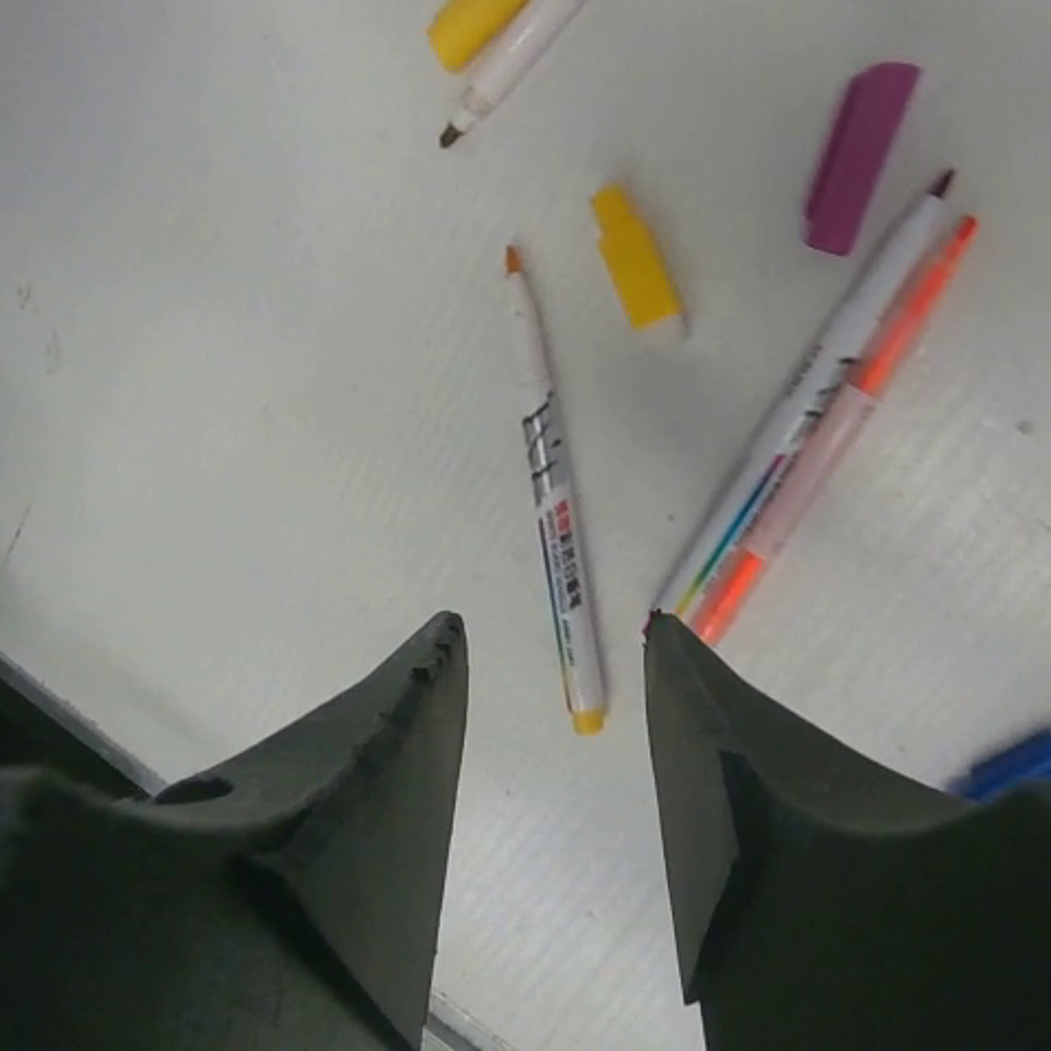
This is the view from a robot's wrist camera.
> How far away does the purple cap at pixel 879,93 sit from the point where this was shot? Answer in cm.
Roughly 18.8 centimetres
> What would you say the width of the purple cap at pixel 879,93 is? Answer in cm.
Roughly 1.3 centimetres
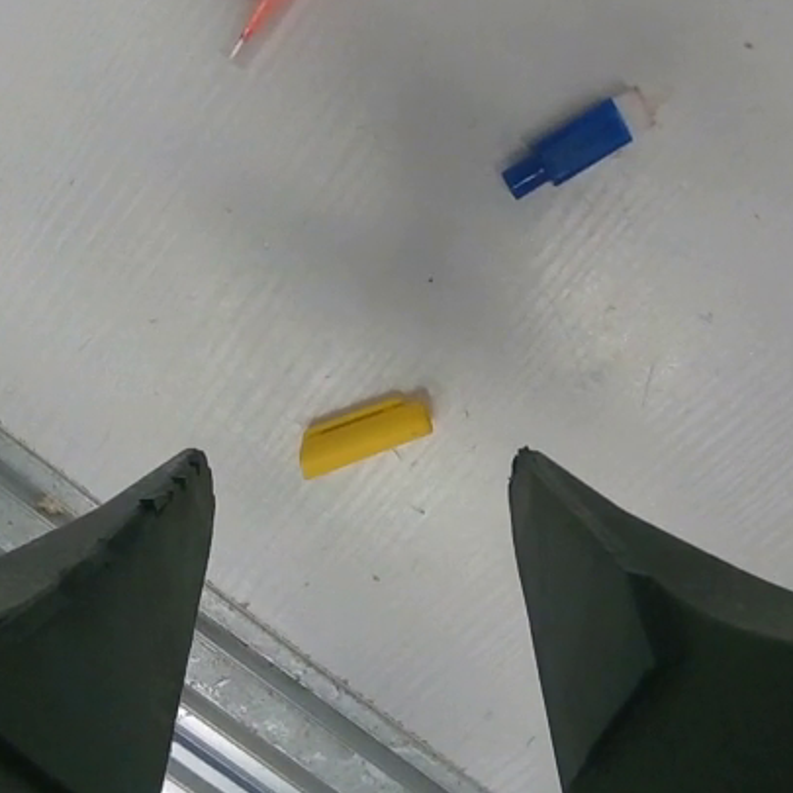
> How far away does the blue cap sit from the point where this was shot? Answer in cm.
Roughly 19.6 centimetres
> What would you say the width of the blue cap is? Answer in cm.
Roughly 1.2 centimetres
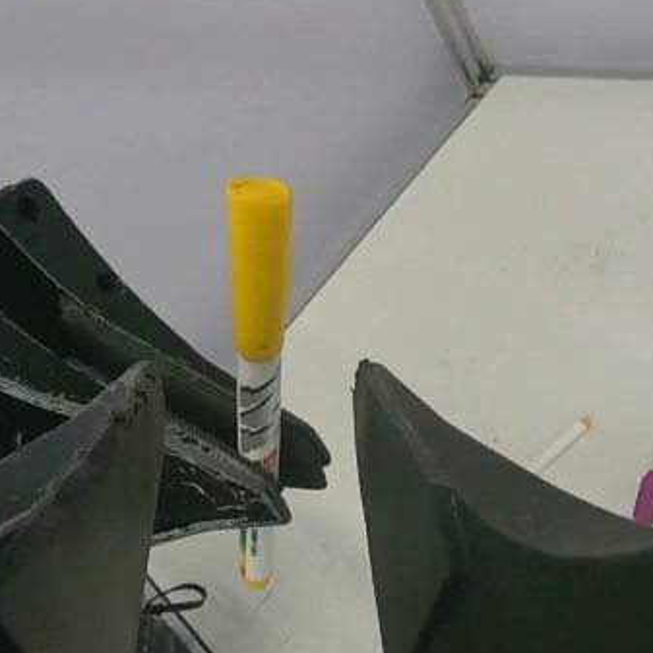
> How far away does the yellow cap at pixel 260,204 sit from the point where this was shot? Answer in cm.
Roughly 13.6 centimetres
> What would you say the width of the yellow cap at pixel 260,204 is? Answer in cm.
Roughly 1.2 centimetres
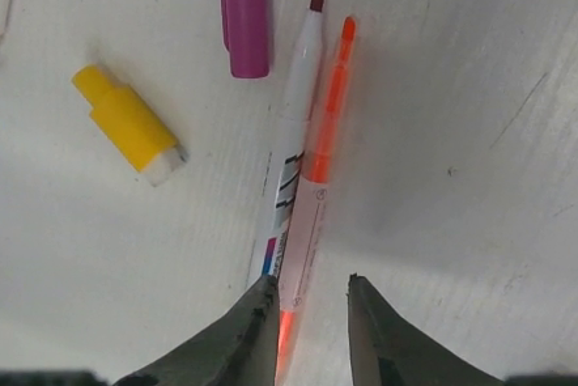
> How far away does the red-orange pen sit from the point where this was shot? Answer in cm.
Roughly 15.5 centimetres
